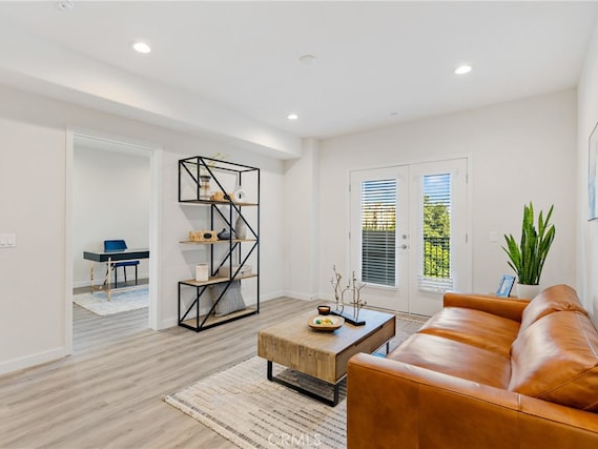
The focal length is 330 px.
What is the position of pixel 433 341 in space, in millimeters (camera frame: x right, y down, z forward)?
(891, 776, 2212)

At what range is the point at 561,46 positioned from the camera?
9.19 feet

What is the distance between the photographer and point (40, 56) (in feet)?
8.28

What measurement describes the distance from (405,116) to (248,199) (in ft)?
8.28

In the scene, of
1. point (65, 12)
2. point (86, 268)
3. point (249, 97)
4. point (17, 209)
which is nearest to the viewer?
point (65, 12)

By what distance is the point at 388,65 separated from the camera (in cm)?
308

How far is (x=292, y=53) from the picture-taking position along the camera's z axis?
2.84 m

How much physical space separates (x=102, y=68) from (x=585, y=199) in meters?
4.42

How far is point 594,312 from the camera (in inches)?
91.1

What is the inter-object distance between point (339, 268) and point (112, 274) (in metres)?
4.74

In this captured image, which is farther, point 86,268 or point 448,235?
point 86,268

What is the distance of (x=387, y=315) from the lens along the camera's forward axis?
3.09m

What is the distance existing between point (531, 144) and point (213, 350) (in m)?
4.20

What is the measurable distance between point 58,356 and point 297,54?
11.6 ft

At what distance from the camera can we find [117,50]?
2.74 meters

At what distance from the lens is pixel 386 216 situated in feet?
16.2

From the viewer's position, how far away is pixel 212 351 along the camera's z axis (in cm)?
320

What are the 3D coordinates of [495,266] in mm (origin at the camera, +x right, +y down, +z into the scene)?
(2383, 511, 4078)

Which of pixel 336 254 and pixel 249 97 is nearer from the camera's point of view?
pixel 249 97

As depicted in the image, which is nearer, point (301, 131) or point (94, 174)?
point (301, 131)

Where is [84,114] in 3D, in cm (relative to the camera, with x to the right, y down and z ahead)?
(-214, -110, 315)

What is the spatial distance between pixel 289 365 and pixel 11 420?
1845 mm

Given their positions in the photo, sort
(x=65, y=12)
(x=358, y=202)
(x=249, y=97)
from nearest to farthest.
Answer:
1. (x=65, y=12)
2. (x=249, y=97)
3. (x=358, y=202)
